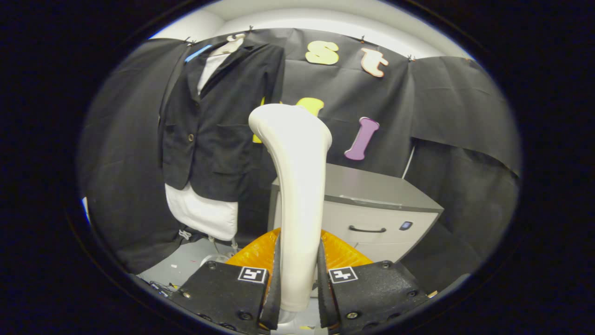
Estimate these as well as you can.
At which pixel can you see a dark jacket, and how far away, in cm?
<218, 125>, 35.5 cm
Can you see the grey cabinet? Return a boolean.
True
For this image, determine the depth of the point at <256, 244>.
10.2 cm.
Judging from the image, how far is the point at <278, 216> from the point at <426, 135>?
86.2 cm.
